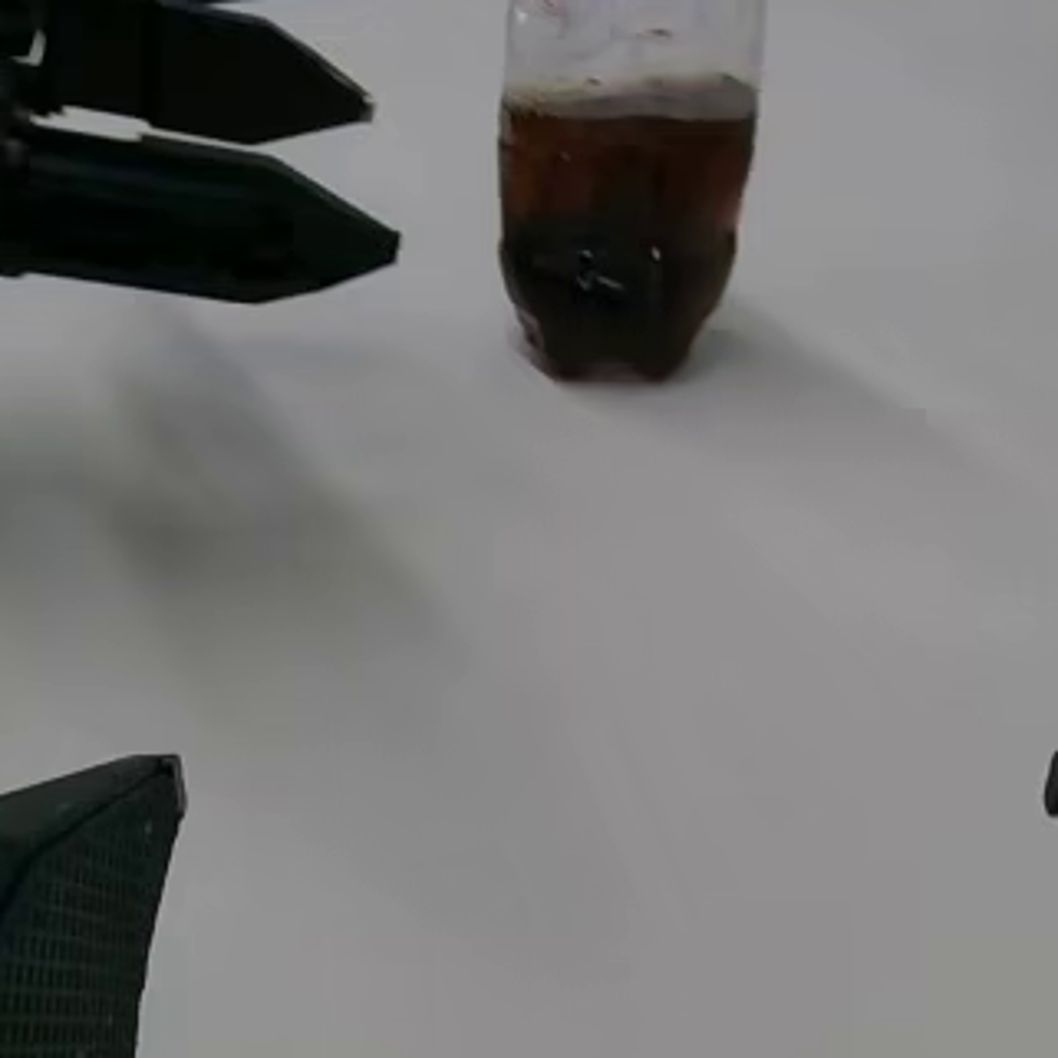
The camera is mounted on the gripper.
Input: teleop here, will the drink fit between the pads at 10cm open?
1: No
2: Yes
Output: 2: Yes
